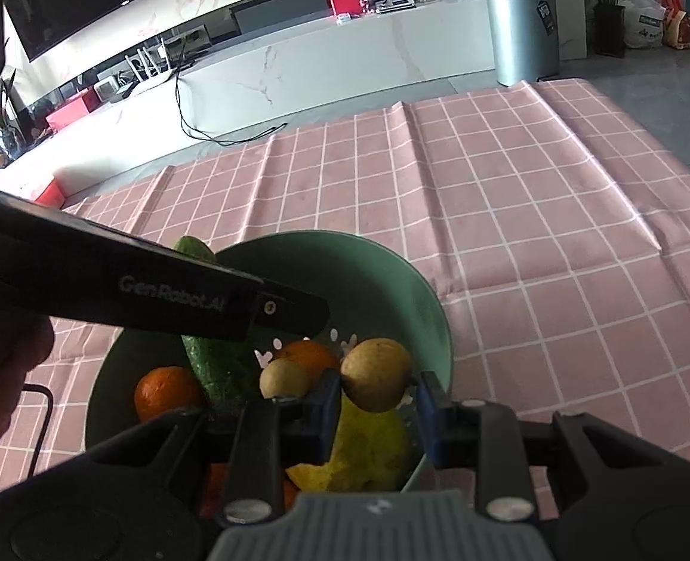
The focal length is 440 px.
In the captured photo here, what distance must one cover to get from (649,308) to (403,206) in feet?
0.724

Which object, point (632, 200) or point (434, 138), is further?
point (434, 138)

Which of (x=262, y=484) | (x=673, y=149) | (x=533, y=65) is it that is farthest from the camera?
(x=533, y=65)

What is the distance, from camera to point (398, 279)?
0.228 meters

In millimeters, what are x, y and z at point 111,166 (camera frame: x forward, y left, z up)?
(1775, 1058, 506)

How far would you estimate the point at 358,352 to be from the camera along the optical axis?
137 millimetres

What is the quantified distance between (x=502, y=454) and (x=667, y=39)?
2264 millimetres

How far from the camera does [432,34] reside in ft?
4.780

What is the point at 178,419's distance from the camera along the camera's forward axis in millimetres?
88

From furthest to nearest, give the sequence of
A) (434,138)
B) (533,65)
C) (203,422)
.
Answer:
(533,65) > (434,138) > (203,422)

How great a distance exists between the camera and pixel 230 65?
59.94 inches

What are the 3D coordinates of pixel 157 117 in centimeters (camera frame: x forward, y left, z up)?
(164.0, 78.3, 66.3)

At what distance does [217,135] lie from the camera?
1.721 meters

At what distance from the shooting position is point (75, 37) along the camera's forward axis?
5.125 ft

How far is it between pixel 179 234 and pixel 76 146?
1.704 meters

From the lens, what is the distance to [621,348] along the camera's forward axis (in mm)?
231

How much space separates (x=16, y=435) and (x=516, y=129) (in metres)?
0.590

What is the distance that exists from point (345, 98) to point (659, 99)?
3.844ft

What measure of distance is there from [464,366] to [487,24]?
1598 millimetres

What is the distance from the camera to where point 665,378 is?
20.6 cm

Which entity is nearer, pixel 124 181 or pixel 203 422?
pixel 203 422

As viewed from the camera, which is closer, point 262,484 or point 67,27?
point 262,484

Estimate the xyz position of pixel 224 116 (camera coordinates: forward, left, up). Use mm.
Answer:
(1663, 492, 653)
